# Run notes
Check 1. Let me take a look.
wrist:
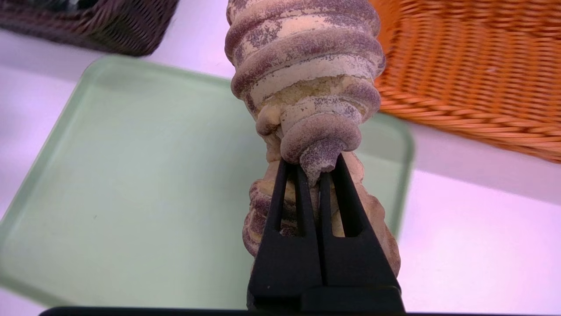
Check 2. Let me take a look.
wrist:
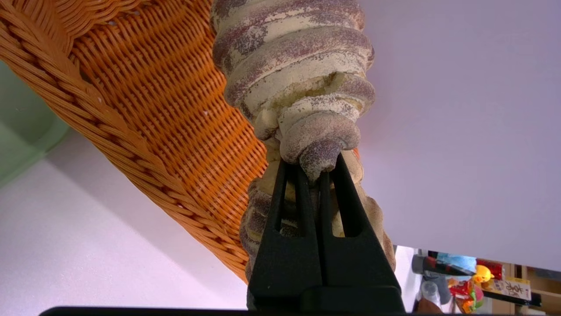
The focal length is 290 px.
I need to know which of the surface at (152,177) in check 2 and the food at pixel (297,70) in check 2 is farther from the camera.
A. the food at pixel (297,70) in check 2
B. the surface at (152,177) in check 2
B.
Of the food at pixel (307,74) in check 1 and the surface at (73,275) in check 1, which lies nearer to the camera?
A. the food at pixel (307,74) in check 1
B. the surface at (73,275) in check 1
A.
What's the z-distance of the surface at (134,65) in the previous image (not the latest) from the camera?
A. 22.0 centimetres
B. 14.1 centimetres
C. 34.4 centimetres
C.
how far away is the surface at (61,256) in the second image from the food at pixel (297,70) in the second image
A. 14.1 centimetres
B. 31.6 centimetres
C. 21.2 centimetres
C.
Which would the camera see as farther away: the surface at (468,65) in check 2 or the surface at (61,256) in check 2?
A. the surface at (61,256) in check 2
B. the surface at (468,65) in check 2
B.
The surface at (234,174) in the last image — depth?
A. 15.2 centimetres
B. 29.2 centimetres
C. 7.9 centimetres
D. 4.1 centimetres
B.
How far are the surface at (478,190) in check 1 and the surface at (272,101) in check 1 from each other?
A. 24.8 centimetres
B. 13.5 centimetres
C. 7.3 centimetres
A.
